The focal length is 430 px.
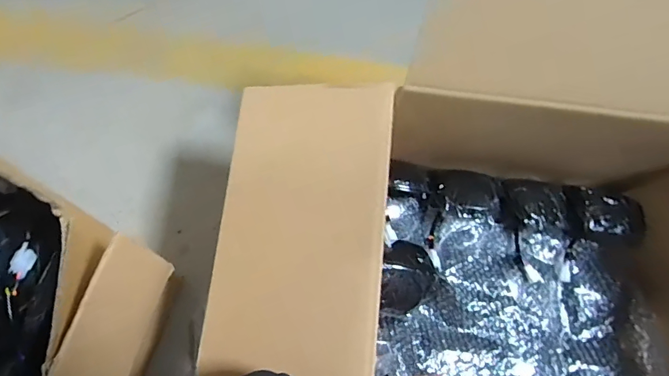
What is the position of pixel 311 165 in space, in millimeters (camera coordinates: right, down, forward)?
(-33, -30, 596)

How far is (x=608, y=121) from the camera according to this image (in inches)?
28.38

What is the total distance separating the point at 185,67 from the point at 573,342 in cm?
106.3

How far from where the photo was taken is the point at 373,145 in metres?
0.578

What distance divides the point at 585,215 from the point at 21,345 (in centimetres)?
86.8

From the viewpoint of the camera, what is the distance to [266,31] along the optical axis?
1137 mm

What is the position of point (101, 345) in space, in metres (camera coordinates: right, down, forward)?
(-0.235, 0.158, 0.403)

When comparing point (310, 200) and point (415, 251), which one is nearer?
point (310, 200)

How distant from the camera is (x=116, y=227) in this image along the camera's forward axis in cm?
84.9

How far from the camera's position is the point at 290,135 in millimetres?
609

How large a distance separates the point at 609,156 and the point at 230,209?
0.619 meters

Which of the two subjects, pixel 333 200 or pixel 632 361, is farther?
pixel 632 361

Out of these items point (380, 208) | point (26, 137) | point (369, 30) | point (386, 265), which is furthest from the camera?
point (369, 30)

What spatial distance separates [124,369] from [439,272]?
0.518 meters

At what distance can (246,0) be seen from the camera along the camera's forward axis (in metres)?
1.110

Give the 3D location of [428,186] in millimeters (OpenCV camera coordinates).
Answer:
(164, -1, 796)

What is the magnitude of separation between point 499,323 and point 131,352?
23.02 inches

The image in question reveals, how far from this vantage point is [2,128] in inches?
29.85

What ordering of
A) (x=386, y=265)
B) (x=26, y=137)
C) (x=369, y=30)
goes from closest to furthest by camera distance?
(x=386, y=265) → (x=26, y=137) → (x=369, y=30)

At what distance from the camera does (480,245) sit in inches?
31.41

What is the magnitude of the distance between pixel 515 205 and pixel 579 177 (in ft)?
0.433

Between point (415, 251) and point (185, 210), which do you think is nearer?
point (415, 251)

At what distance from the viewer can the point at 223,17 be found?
1.123 meters
